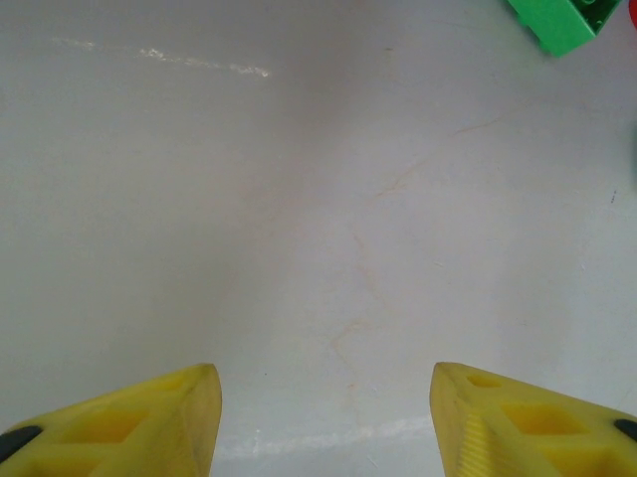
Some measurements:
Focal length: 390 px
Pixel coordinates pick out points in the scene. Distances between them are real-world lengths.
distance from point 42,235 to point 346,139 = 4.2 inches
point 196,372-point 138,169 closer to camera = Point 196,372
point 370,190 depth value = 6.0 inches
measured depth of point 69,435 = 2.5 inches
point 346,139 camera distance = 5.9 inches
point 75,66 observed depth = 4.9 inches
